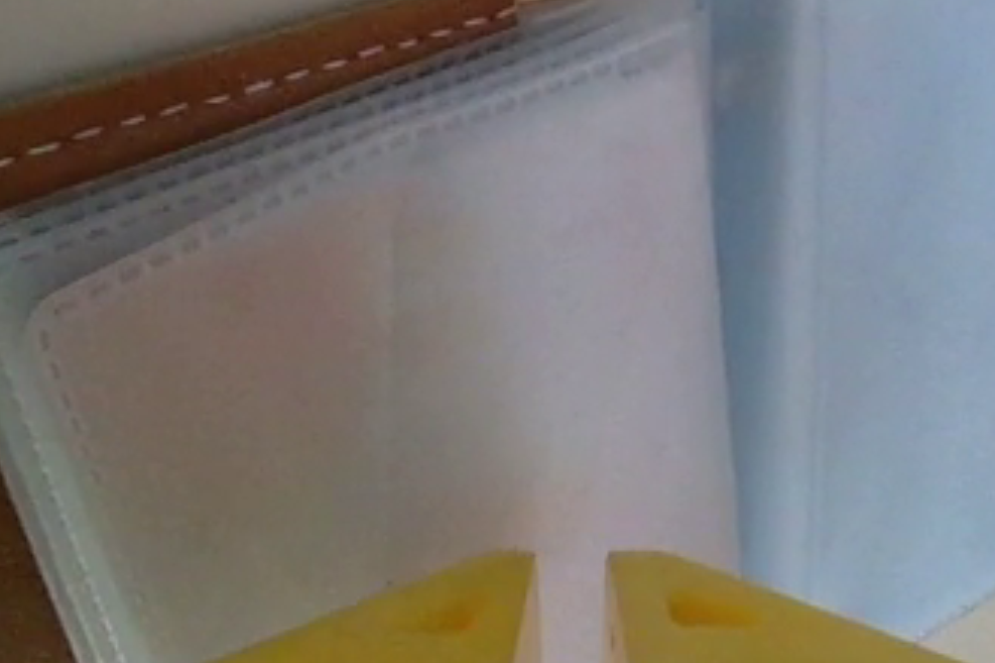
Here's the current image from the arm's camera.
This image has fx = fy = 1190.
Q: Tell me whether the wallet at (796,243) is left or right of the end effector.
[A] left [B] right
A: [B] right
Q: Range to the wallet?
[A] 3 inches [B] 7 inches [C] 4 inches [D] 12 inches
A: [C] 4 inches
